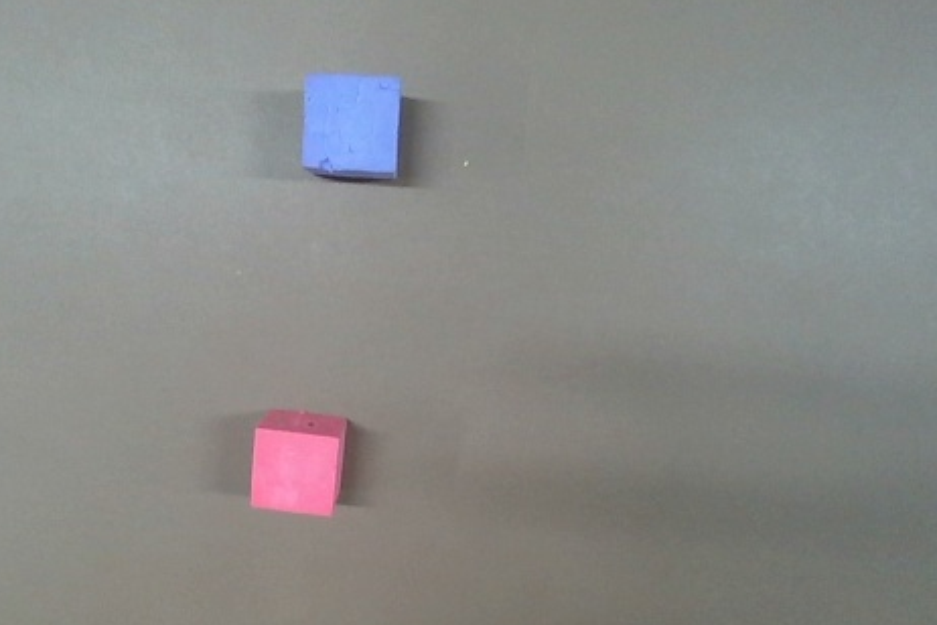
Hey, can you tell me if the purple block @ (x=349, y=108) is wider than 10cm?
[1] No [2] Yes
1
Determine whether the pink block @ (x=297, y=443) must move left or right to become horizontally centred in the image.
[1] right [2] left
1
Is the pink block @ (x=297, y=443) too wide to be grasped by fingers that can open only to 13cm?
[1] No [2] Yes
1
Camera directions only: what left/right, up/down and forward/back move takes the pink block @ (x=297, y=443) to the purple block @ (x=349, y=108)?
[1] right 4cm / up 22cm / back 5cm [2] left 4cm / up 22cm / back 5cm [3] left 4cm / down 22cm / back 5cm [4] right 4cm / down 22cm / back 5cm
1
